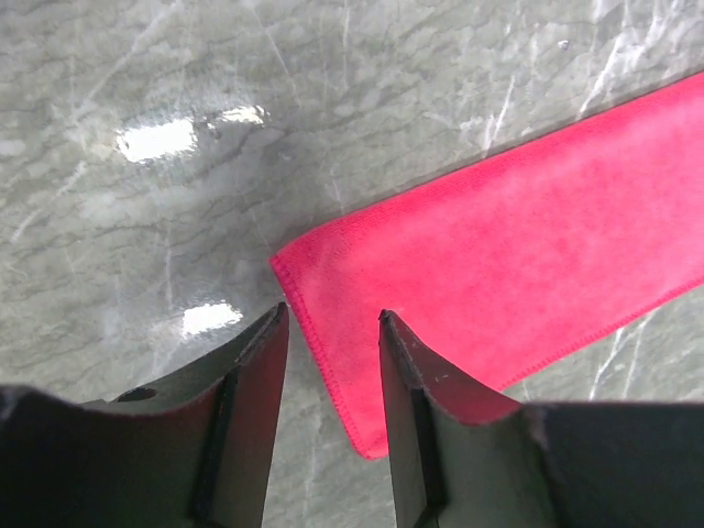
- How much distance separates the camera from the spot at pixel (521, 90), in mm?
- 228 mm
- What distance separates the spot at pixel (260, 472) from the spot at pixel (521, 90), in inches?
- 8.7 in
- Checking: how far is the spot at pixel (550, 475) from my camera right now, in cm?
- 3.1 cm
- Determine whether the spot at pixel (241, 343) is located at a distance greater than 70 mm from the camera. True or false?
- true
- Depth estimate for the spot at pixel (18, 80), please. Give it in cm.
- 17.1 cm
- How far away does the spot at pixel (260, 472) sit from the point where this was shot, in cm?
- 10.6 cm
